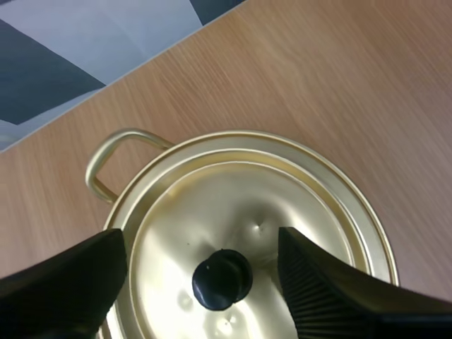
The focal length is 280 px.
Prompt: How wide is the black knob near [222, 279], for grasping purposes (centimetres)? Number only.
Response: 3

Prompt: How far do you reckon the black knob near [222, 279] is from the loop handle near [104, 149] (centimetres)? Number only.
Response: 21

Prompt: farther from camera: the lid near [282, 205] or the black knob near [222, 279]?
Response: lid

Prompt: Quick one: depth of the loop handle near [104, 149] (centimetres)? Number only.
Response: 28

